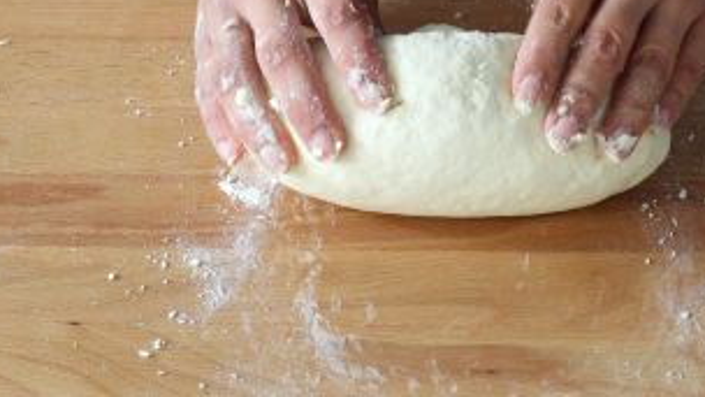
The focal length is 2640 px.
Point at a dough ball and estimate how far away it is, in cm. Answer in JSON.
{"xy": [460, 138], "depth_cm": 142.1}
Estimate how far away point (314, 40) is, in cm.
145.9
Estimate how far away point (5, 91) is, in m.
1.50
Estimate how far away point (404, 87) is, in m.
1.43
